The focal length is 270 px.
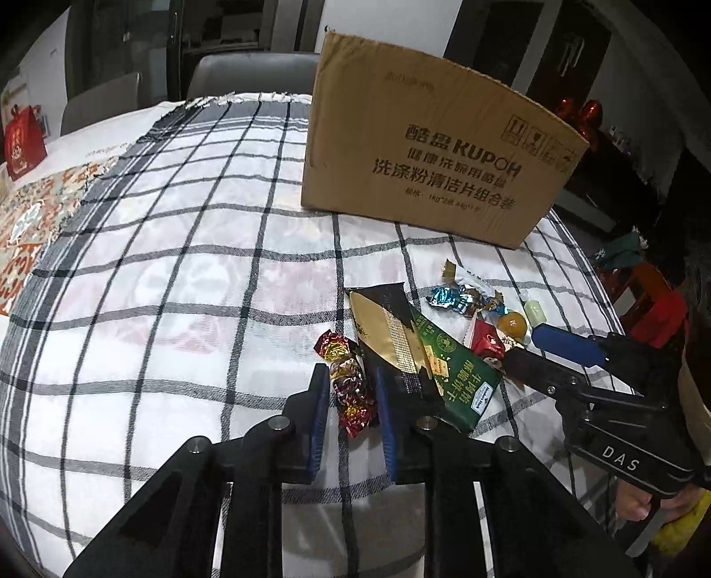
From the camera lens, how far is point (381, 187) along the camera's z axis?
203 mm

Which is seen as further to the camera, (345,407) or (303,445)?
(345,407)

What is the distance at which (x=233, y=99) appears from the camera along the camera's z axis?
16.35 inches

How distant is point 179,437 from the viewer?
110 mm

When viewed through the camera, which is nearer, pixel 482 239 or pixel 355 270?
pixel 355 270

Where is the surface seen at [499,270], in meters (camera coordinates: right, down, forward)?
(0.141, -0.030, 0.234)

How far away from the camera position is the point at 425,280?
0.673ft

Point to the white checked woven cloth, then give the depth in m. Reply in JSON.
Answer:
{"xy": [177, 267], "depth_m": 0.168}

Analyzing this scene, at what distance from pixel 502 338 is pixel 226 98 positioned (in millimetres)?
646

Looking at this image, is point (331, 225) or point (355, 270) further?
point (331, 225)

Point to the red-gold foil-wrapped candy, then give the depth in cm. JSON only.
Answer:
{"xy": [348, 383], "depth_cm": 13.1}

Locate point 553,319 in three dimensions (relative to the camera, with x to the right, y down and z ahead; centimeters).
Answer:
(19.6, 1.7, 21.4)

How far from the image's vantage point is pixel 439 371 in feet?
0.494

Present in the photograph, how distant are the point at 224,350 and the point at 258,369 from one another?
23 mm

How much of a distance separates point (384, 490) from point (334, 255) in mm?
159

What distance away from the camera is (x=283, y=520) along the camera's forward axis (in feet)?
0.324

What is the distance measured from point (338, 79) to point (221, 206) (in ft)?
0.478

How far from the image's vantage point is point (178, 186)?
0.221m

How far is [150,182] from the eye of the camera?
0.721ft
